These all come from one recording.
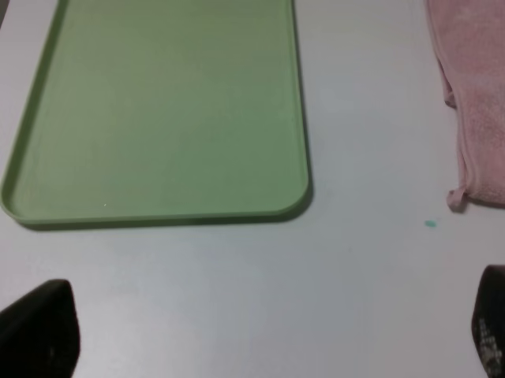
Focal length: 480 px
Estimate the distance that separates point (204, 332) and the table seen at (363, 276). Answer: Approximately 124 mm.
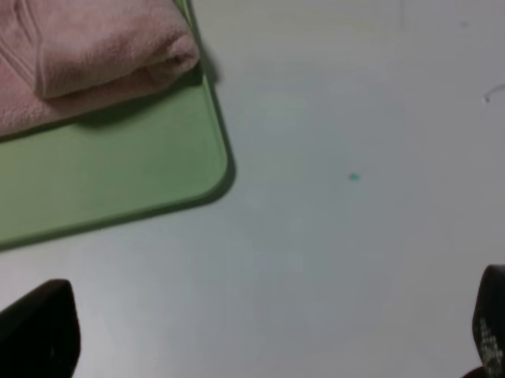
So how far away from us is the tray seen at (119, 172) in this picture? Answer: Approximately 383 mm.
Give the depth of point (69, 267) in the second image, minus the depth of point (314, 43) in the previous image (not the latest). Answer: -144 mm.
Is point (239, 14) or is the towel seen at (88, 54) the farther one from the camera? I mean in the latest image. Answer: Point (239, 14).
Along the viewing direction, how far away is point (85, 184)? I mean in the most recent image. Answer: Approximately 379 mm.
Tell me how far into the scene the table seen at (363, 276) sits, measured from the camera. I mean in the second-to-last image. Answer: Approximately 358 mm.
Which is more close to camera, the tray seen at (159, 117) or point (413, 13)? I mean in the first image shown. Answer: The tray seen at (159, 117).
